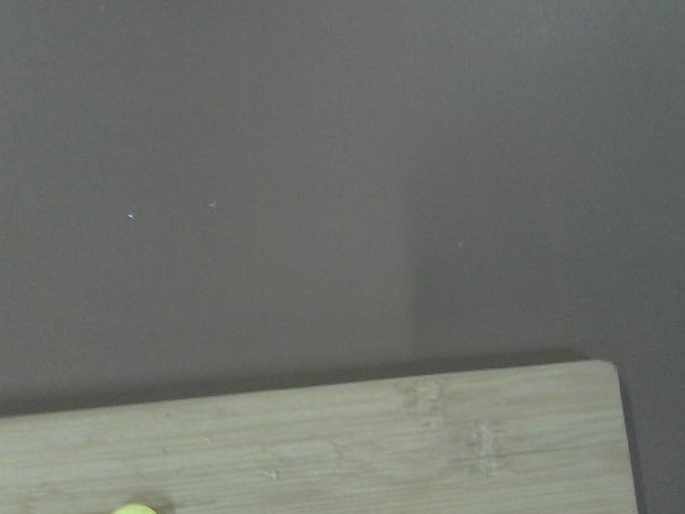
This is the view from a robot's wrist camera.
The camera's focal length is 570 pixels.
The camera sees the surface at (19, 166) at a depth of 10 inches.
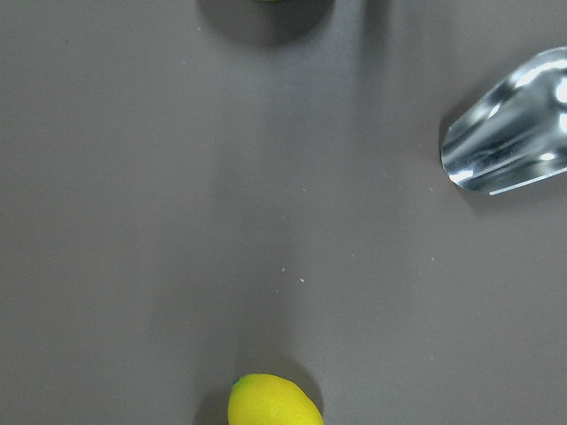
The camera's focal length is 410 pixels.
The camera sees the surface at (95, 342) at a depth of 15 inches.
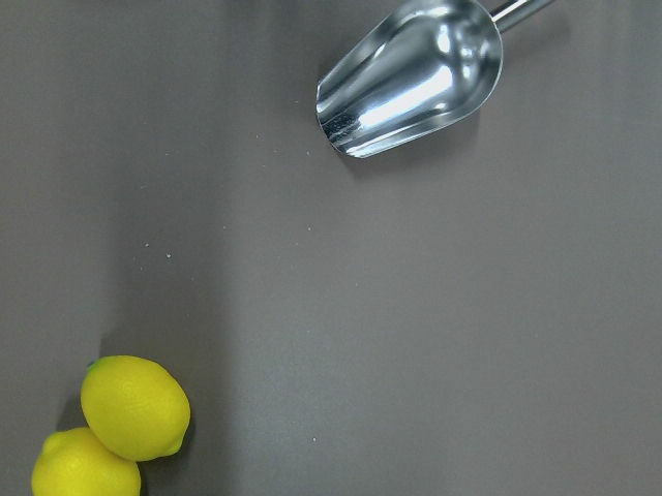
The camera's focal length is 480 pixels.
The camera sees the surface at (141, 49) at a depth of 15 inches.
